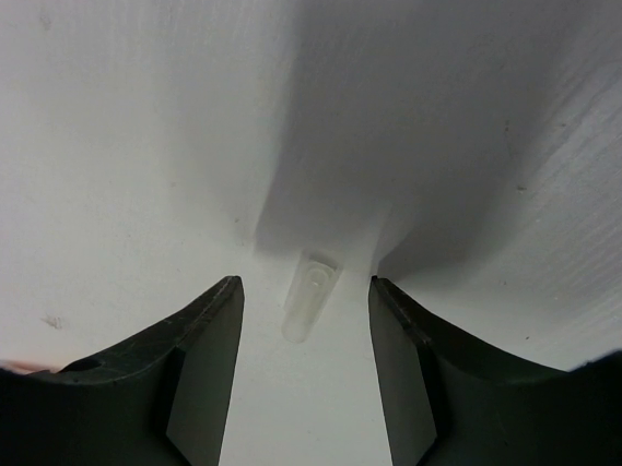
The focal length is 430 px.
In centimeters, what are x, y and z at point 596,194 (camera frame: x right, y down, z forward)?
(7.1, -1.0, 10.7)

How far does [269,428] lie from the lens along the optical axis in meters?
0.266

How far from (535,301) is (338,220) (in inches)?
2.63

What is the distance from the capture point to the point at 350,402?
21.3cm

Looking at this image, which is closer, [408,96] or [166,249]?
[408,96]

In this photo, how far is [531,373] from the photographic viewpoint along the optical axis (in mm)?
67

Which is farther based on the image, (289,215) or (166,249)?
(166,249)

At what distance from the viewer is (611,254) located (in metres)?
0.117

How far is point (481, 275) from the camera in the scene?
13.5 centimetres

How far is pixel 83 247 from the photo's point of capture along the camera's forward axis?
0.635ft

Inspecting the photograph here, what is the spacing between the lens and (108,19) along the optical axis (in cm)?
11.5

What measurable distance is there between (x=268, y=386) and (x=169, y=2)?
0.613 feet

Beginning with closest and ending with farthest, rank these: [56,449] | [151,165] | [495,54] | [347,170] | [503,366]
[56,449]
[503,366]
[495,54]
[347,170]
[151,165]

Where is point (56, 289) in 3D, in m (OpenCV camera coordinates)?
(-0.138, 0.031, 0.230)

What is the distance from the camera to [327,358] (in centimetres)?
19.4

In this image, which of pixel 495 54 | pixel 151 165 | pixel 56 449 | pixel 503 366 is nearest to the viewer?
pixel 56 449

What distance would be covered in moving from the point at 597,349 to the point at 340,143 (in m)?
0.109

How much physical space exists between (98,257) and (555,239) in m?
0.182

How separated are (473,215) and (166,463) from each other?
96mm

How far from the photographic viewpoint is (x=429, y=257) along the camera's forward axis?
0.449ft

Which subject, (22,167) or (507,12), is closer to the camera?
(507,12)

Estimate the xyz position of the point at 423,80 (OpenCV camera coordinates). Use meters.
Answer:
(0.027, -0.036, 0.101)

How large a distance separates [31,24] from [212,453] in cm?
13.1
